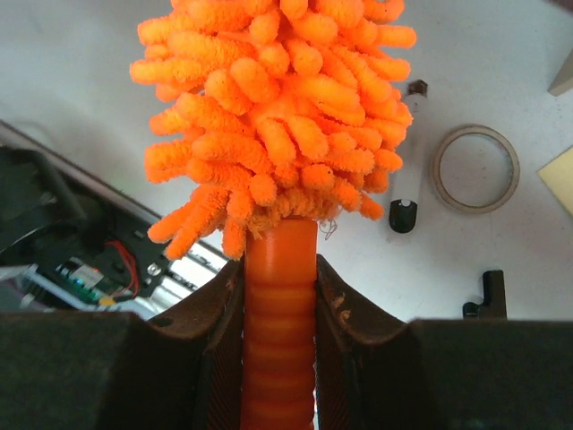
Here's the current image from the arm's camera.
The distance from the camera to pixel column 477, row 223 is 15 inches.
From pixel column 570, row 98 to pixel column 413, row 281 it is 10 inches.
In this image, the depth of pixel column 389, row 318 is roughly 3 inches.
In this image, the depth of pixel column 223, row 52 is roughly 4 inches.
The distance between the camera and pixel column 211, row 404 comes out to 3 inches.
